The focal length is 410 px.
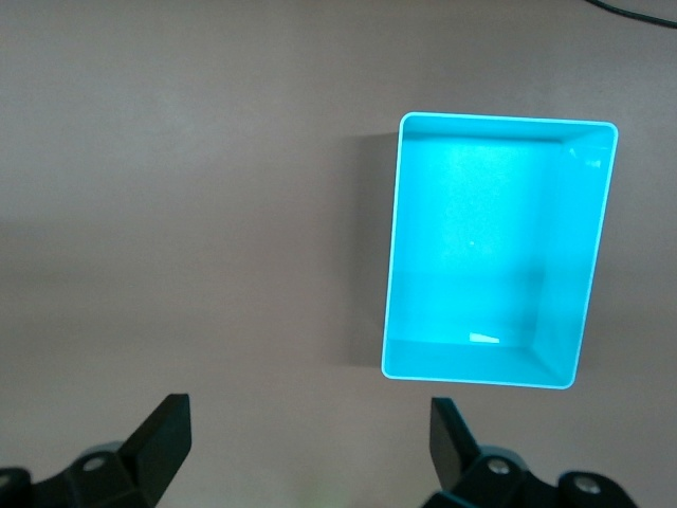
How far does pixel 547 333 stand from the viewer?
57.0 centimetres

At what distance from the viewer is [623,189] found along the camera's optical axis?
0.553 metres

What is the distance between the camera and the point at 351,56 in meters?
0.535

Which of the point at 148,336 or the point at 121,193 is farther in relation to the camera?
the point at 148,336

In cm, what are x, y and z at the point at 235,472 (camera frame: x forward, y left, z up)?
(66.7, 17.3, -35.6)

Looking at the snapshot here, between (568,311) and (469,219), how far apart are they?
0.174 m

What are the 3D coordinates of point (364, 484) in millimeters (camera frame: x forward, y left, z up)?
(662, -38, -372)

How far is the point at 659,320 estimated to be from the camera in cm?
58.7

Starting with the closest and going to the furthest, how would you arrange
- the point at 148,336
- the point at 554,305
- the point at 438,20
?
the point at 438,20, the point at 554,305, the point at 148,336

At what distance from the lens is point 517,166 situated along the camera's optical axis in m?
0.553

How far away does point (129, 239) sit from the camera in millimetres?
596

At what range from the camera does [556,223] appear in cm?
55.9

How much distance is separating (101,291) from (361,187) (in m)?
0.420

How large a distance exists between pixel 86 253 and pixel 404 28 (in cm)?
55.0

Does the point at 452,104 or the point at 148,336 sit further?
the point at 148,336

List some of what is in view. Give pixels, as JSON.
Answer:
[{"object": "empty bin", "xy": [399, 243]}]

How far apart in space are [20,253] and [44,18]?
33.1 cm

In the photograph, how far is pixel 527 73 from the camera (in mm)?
530
